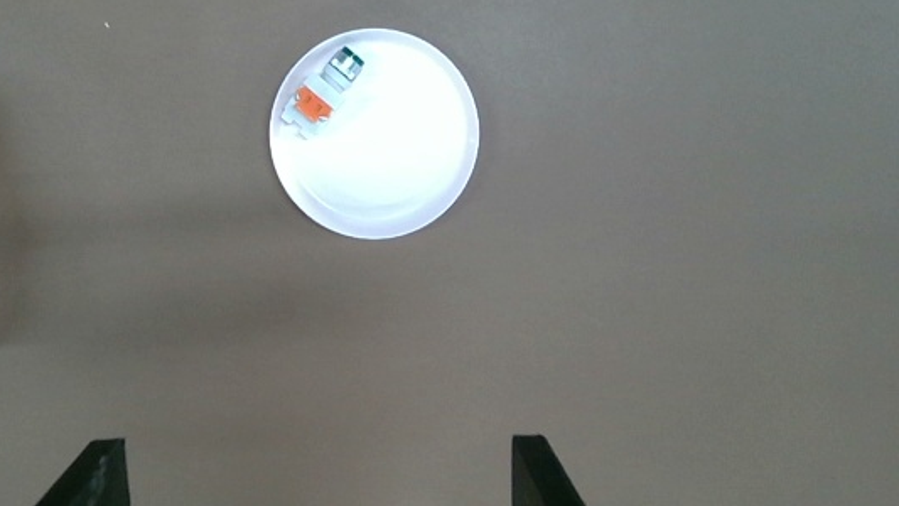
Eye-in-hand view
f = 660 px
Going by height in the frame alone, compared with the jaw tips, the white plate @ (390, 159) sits higher.
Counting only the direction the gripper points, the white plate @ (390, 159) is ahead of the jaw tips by 43.8 cm.
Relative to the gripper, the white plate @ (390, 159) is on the right.
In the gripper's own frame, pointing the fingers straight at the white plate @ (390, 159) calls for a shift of 3.9 cm to the right and 5.7 cm up.
